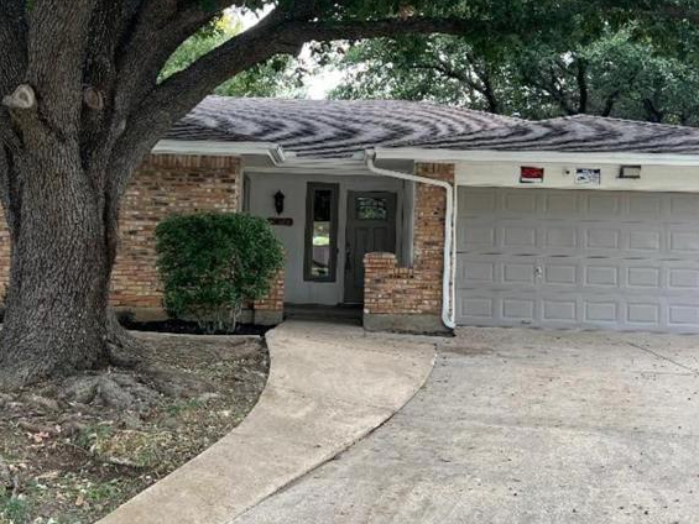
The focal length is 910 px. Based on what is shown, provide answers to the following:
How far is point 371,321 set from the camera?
12636 millimetres

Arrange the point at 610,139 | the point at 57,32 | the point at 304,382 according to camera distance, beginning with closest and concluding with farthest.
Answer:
the point at 57,32, the point at 304,382, the point at 610,139

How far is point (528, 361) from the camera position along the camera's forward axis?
10521 millimetres

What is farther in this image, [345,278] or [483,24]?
[345,278]

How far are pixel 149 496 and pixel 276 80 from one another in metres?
25.9

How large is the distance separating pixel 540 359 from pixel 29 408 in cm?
604

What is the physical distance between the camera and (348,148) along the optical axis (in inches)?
512

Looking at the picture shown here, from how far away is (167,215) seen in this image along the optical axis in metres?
12.5

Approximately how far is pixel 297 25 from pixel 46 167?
2.71m

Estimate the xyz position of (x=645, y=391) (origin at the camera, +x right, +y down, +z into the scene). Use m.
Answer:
(2.82, 1.23, 8.93)

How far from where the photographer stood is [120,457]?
613 centimetres

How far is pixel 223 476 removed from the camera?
5938 mm

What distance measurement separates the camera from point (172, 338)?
35.3ft

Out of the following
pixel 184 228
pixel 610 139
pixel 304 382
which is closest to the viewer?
pixel 304 382

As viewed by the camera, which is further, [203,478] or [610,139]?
[610,139]

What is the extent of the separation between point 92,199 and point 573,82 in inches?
692

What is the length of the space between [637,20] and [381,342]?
15.4 ft

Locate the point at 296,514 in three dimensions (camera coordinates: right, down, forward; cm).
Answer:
(-32, 150, 542)

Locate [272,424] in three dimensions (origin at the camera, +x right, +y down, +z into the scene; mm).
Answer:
(-605, 1271, 7126)

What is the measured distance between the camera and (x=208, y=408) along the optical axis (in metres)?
7.45

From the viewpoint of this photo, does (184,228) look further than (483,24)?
Yes

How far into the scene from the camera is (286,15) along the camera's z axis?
852cm

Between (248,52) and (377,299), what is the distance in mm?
5088
